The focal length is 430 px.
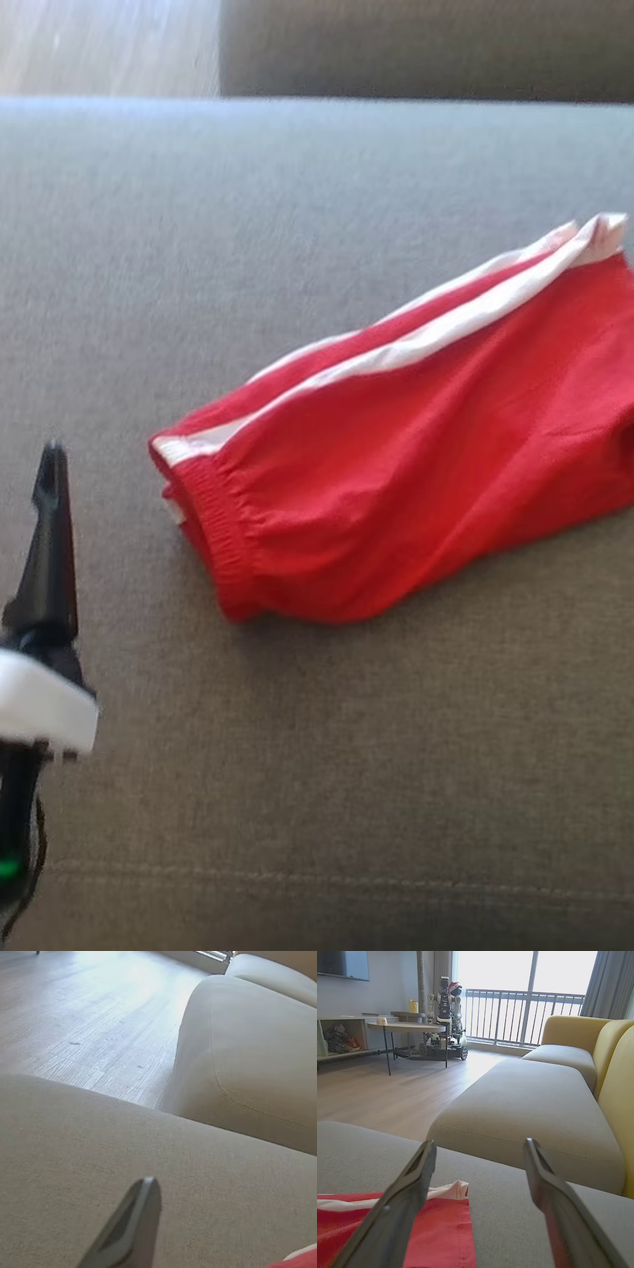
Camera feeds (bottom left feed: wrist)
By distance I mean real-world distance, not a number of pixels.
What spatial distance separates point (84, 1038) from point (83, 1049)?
88mm

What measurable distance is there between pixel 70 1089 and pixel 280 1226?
274 millimetres

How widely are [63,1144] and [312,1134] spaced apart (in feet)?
1.448

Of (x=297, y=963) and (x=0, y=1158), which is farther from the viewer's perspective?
(x=297, y=963)

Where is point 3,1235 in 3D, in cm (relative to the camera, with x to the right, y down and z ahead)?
(-9.1, 7.5, 27.0)

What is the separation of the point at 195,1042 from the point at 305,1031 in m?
0.360

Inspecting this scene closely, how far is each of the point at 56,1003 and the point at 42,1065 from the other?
621mm

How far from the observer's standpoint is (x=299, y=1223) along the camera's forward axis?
335mm

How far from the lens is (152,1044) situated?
1.810 metres

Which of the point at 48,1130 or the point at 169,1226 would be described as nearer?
the point at 169,1226

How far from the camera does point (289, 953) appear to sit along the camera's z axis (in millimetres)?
2776

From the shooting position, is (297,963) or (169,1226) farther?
(297,963)

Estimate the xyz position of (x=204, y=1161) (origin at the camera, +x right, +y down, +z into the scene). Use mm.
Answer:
(43, 48, 396)

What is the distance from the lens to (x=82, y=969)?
254.3cm

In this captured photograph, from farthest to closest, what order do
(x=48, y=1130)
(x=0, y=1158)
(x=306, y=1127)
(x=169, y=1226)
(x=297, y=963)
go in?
(x=297, y=963) > (x=306, y=1127) > (x=48, y=1130) > (x=0, y=1158) > (x=169, y=1226)

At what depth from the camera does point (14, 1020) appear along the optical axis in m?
1.618

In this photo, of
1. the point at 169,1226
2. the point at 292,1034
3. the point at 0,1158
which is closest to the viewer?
the point at 169,1226

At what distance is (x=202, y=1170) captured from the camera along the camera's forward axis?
38.0 centimetres

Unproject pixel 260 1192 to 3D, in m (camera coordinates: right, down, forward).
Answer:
(0.089, 0.073, 0.366)

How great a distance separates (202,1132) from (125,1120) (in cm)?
8.1

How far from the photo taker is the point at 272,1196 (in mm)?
365

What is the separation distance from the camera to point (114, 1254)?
3.23 inches

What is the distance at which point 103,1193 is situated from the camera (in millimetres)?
321
